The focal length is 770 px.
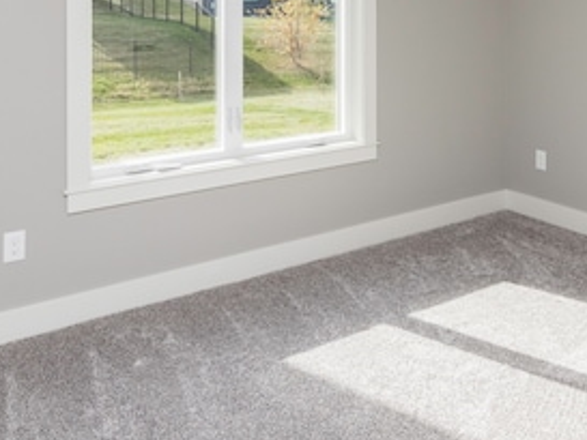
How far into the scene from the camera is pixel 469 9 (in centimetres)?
441

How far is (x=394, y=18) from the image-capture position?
13.6 feet

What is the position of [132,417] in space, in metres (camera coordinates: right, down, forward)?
(-0.51, 0.63, 2.65)

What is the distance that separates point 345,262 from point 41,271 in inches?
57.9

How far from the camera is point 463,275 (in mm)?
3787

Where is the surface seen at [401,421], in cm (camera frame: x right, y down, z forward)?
(35, 64, 252)

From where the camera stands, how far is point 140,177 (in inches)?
139

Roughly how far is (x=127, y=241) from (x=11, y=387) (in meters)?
0.82

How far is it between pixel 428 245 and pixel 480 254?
0.30 metres

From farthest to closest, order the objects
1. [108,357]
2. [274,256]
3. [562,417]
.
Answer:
1. [274,256]
2. [108,357]
3. [562,417]

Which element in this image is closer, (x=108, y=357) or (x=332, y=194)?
(x=108, y=357)

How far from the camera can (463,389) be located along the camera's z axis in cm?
271

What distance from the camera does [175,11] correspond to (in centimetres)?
360

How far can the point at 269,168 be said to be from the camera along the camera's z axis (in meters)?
3.85

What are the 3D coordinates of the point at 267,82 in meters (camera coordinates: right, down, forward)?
(-0.13, -0.71, 3.94)

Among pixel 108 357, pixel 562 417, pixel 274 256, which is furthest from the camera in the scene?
pixel 274 256

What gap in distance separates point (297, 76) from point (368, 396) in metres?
1.93

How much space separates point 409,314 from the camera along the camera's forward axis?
132 inches

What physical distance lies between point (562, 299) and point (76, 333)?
2.10 m

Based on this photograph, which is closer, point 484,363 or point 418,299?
point 484,363

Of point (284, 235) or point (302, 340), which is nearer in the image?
point (302, 340)

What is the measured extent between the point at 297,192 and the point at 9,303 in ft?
4.70

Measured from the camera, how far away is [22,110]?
3152mm
